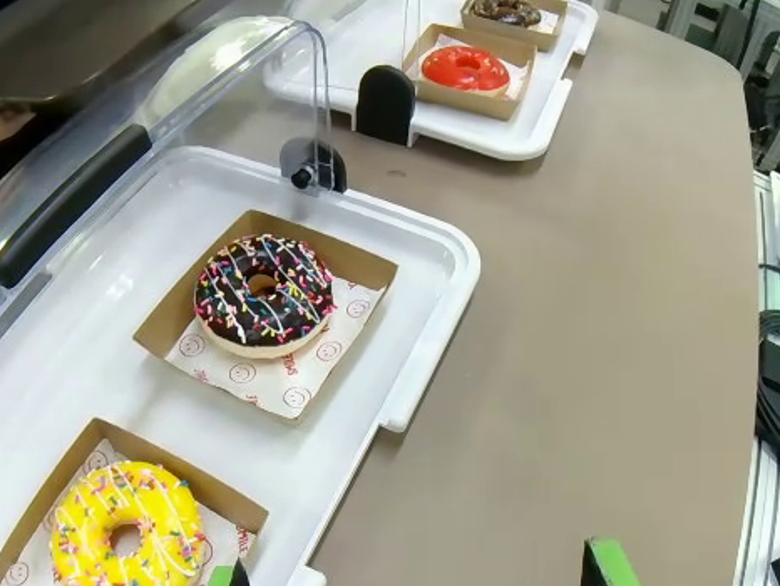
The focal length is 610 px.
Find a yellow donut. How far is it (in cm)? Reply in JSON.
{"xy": [138, 585], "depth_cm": 28.8}
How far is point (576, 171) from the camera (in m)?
0.558
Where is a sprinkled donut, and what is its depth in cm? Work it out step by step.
Location: (263, 292)
Endpoints: (209, 336), (315, 257)
Apparent span = sqrt((315 - 209)**2 + (336 - 257)**2) = 132 px
True span ~ 9.0 cm
Distance from the camera = focal length * true span / apparent span = 610 * 9.0 / 132 = 41.6 cm
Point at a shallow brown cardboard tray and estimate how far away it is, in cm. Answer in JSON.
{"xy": [211, 493], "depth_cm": 33.4}
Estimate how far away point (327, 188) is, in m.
0.461
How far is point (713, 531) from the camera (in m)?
0.372
